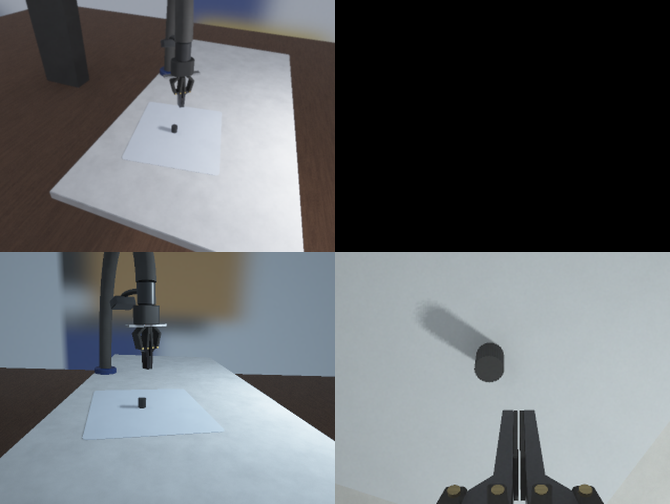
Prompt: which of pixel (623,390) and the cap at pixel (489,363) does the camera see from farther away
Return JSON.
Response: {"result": "pixel (623,390)"}

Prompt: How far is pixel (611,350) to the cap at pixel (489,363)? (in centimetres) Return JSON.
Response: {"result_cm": 9.4}

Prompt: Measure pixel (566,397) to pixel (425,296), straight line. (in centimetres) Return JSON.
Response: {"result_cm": 13.3}

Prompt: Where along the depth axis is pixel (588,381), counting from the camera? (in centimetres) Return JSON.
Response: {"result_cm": 28.6}

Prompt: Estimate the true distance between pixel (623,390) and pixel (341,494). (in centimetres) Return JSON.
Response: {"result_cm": 26.0}

